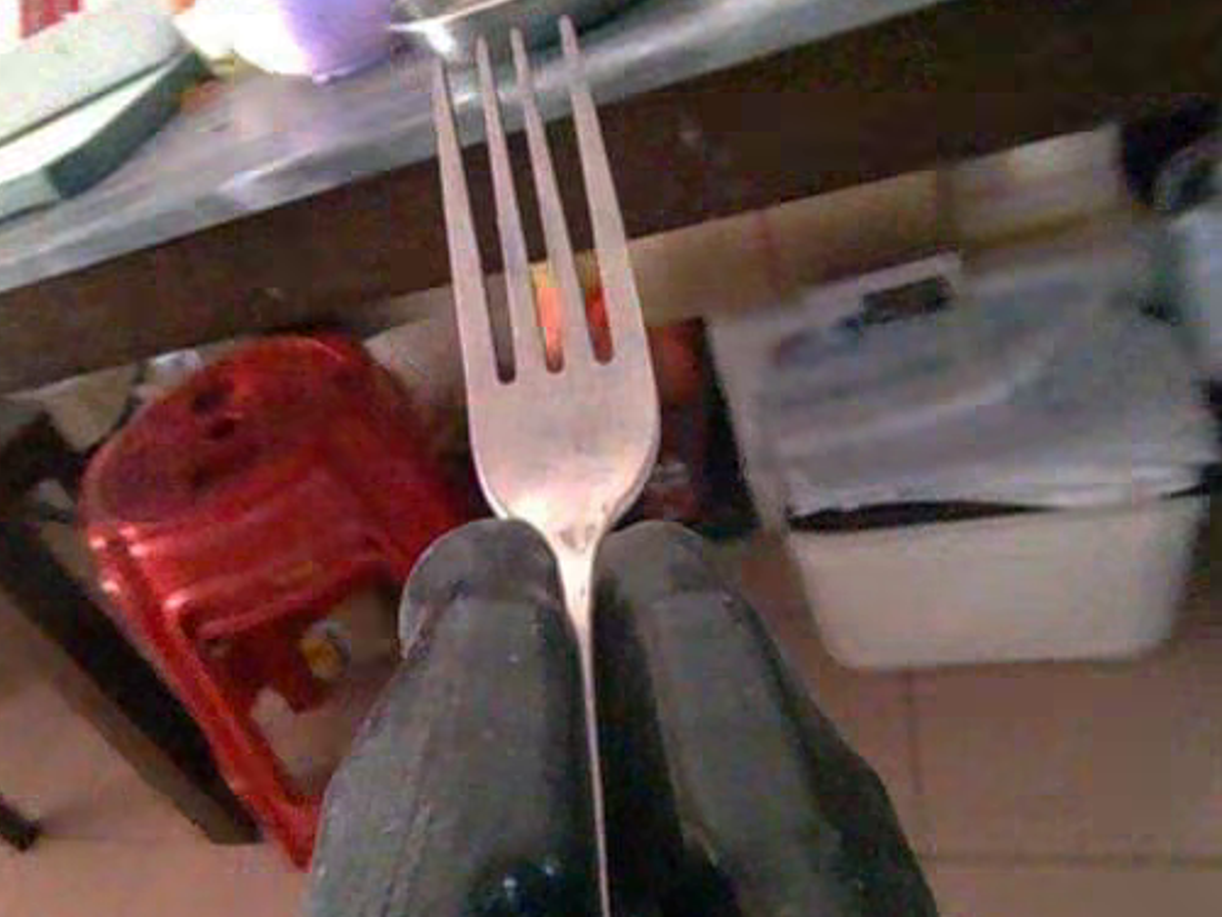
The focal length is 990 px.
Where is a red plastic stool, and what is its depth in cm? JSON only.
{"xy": [298, 430], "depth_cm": 82.0}
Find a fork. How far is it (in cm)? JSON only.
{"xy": [562, 430], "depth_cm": 11.4}
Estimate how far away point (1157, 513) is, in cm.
73.9
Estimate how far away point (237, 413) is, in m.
0.870
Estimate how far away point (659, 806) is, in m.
0.063
